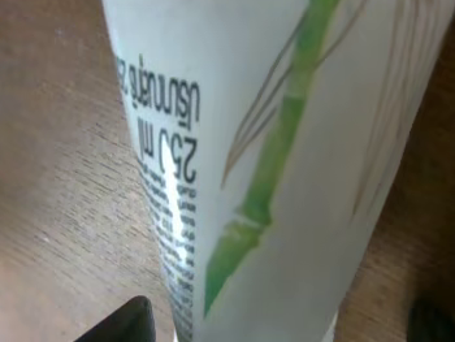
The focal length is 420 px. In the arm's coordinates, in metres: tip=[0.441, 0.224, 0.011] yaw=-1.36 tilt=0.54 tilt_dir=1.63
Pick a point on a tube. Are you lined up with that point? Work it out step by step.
Tube: at (272, 155)
Where the gripper would land: (278, 321)
Gap right in the picture ≈ 0.007 m
Gap up in the picture ≈ 0.044 m
Picture right, in the arm's axes = (cos(yaw), sin(yaw)) = (cos(-1.36), sin(-1.36)) = (0.209, -0.978)
Picture up, in the arm's axes = (-sin(yaw), cos(yaw)) = (0.978, 0.209)
Move = gap right × picture right + gap up × picture up = 0.007 × (0.209, -0.978) + 0.044 × (0.978, 0.209) = (0.044, 0.002) m
New position = tip + move = (0.441, 0.224) + (0.044, 0.002) = (0.485, 0.226) m
Distance to move = √(0.044² + 0.002²) = 0.044 m
Lined up (within 0.02 m)? 0.044 ≥ 0.02, so no
